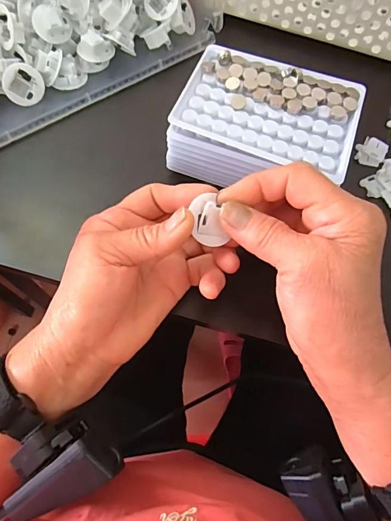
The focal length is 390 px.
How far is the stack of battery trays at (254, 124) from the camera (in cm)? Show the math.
Opposite edges: (174, 105), (351, 152)
Real size ≈ 14.7 cm
Apparent size = √((351 - 174)² + (152 - 105)²) = 183 px
Distance from the camera = focal length × real size / apparent size = 390 × 14.7 / 183 = 31.3 cm
